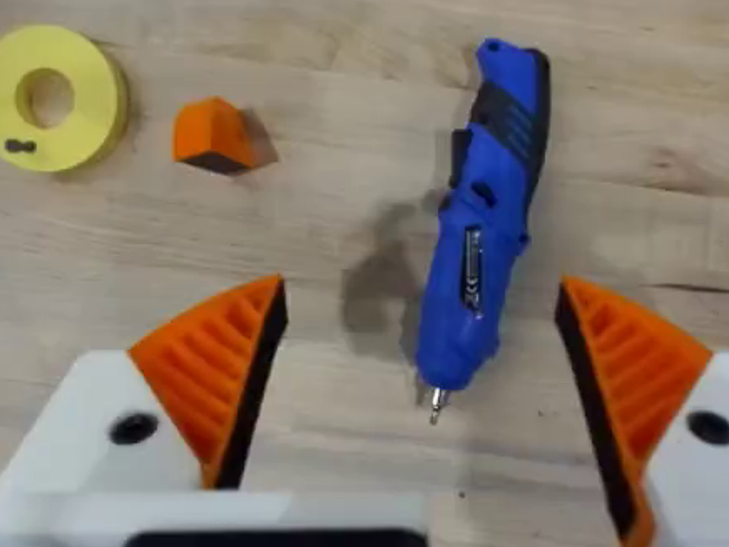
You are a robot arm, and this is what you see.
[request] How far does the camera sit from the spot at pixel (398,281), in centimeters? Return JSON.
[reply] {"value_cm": 39.0}
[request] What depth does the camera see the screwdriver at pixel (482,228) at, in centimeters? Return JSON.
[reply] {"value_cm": 34.2}
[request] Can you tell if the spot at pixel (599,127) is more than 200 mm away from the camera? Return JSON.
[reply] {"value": true}
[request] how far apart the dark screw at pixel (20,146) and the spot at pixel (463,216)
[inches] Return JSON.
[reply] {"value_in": 10.5}
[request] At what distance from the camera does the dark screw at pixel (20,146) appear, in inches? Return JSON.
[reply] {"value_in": 14.8}
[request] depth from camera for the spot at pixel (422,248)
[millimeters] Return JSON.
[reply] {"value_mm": 387}
